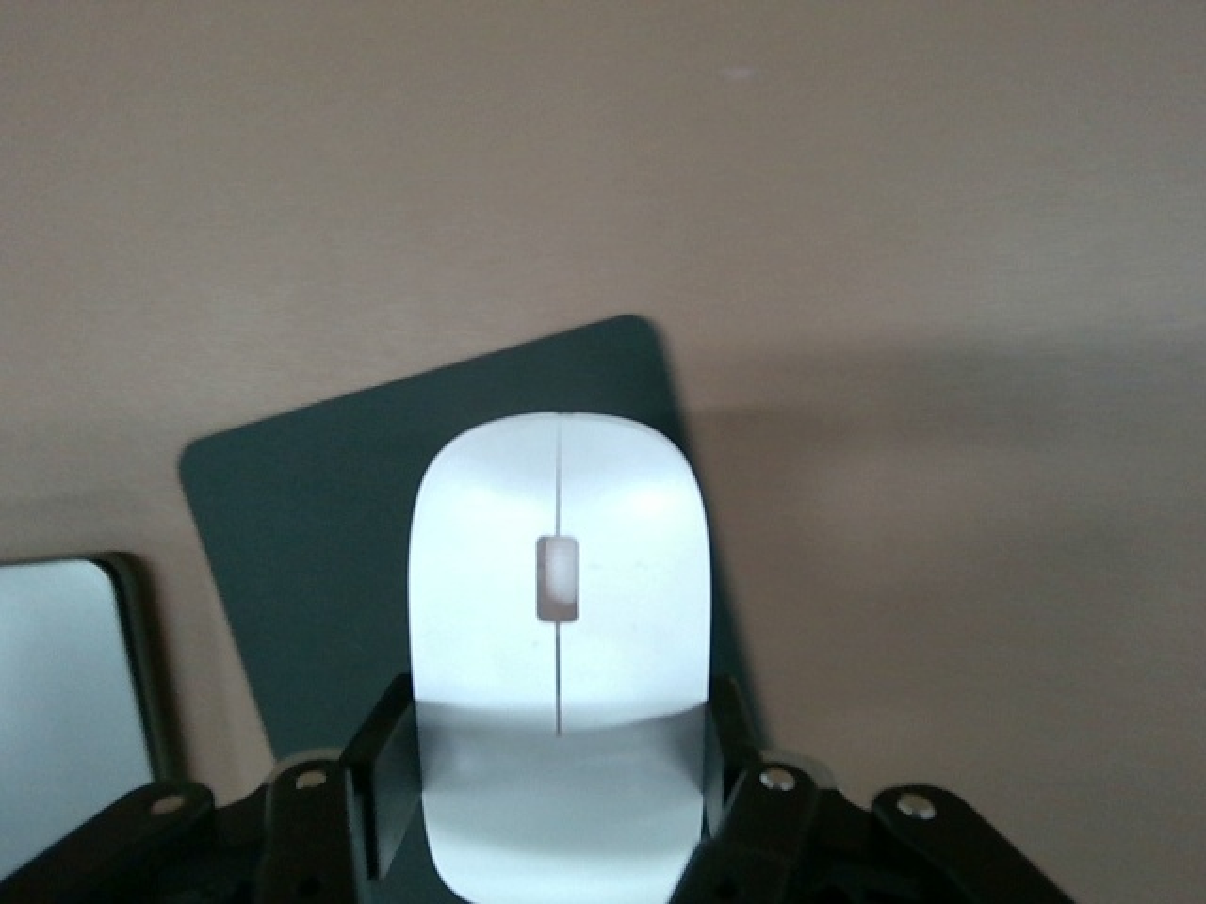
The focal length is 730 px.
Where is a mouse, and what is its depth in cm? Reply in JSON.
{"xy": [558, 569], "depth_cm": 14.5}
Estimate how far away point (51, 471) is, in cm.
24.0
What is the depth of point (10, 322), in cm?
23.6
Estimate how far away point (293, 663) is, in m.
0.241
